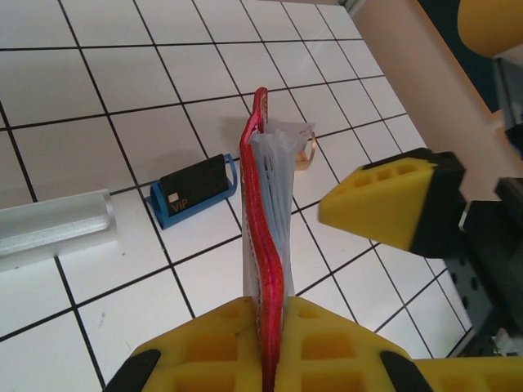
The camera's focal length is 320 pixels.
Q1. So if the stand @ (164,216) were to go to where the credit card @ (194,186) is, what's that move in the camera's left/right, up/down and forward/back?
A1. 1.1 inches to the right, 1.3 inches up, 0.8 inches forward

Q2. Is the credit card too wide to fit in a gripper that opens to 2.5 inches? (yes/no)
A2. no

